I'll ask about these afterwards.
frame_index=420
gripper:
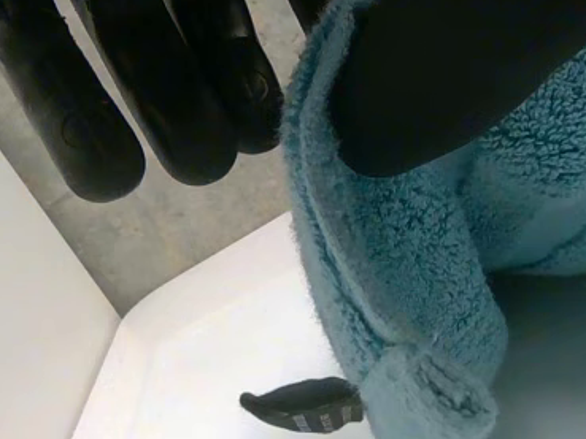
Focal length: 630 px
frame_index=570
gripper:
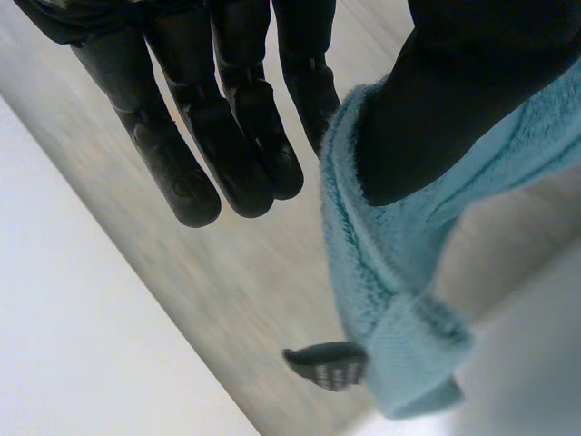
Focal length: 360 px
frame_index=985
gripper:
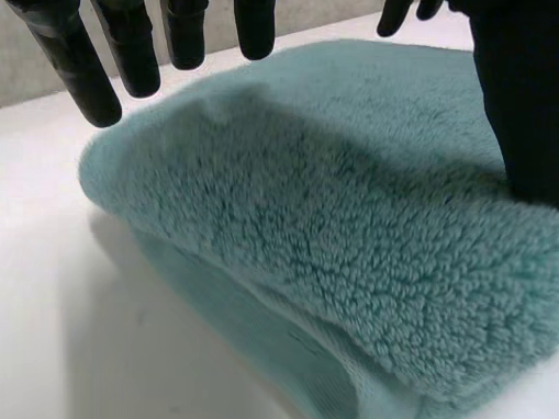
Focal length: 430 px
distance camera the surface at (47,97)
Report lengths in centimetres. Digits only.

57.5

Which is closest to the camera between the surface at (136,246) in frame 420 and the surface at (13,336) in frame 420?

surface at (13,336) in frame 420

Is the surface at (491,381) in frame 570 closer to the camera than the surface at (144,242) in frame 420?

yes

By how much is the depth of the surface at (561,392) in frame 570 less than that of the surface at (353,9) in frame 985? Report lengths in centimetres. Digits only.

37.2

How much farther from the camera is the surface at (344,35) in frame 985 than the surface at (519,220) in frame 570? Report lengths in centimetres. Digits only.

12.2

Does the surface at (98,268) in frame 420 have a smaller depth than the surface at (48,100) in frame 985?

no

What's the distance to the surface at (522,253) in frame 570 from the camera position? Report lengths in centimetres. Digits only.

56.6

